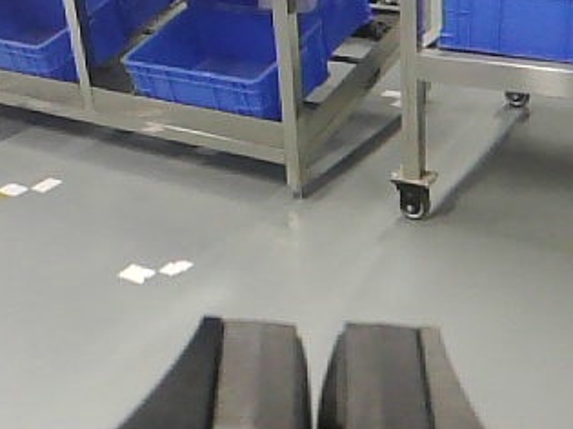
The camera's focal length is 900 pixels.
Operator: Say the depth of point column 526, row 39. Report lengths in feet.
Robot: Looks like 5.6 feet.
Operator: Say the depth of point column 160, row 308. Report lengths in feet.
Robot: Looks like 5.6 feet.
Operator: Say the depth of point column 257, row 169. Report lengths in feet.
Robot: Looks like 7.2 feet.
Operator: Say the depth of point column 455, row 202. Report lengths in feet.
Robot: Looks like 6.6 feet.
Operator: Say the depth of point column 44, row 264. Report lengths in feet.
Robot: Looks like 6.2 feet.
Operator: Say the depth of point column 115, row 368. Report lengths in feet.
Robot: Looks like 5.1 feet.
